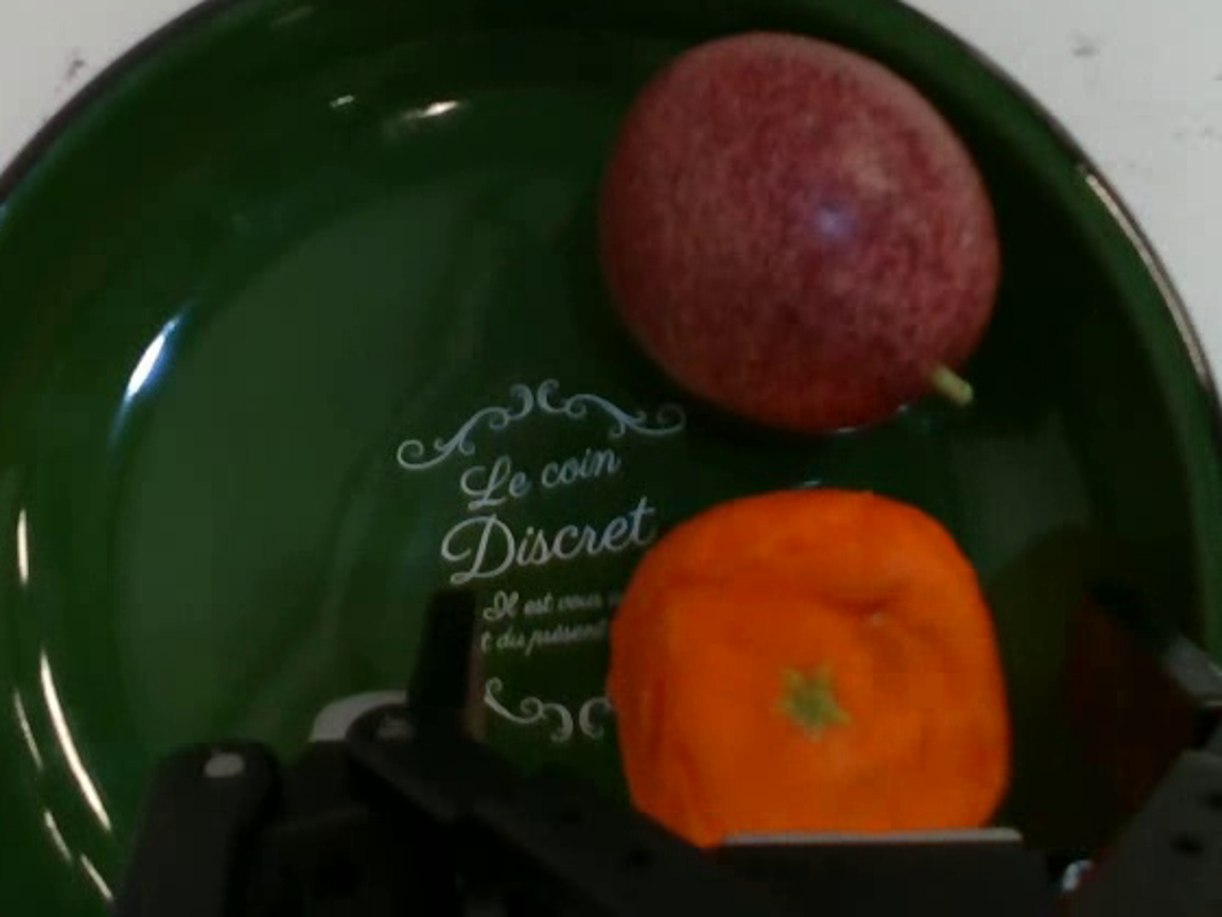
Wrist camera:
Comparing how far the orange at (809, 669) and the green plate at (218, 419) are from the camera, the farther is the green plate.
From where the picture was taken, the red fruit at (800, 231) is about 8 in away.
